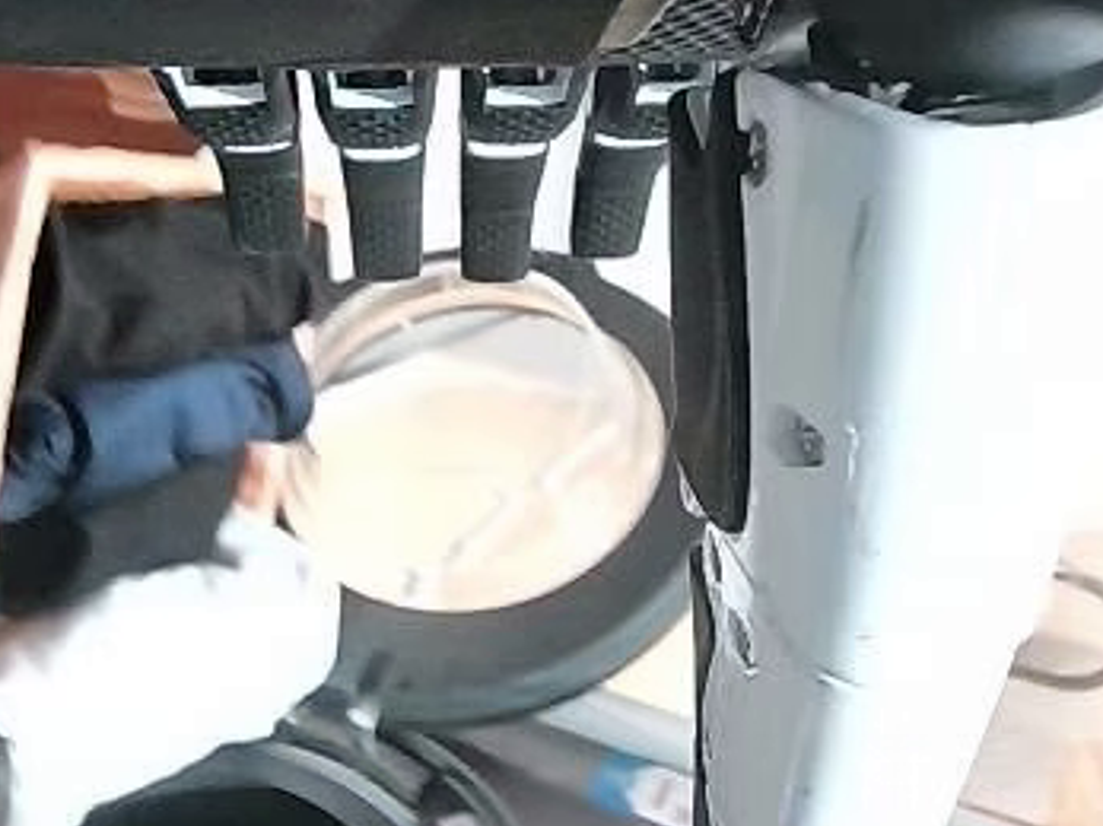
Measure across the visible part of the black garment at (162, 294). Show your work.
Real span ≈ 7.5 cm
Edges: (156, 201), (168, 365)
Apparent span = sqrt((168 - 156)^2 + (365 - 201)^2) = 164 px
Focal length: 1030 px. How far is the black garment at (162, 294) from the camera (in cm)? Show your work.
Depth = focal length * real span / apparent span = 1030 * 7.5 / 164 = 47.1 cm
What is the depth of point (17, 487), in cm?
44.8
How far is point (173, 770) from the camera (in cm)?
53.8
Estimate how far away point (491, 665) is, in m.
0.618
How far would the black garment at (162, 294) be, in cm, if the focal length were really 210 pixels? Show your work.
Depth = focal length * real span / apparent span = 210 * 7.5 / 164 = 9.6 cm
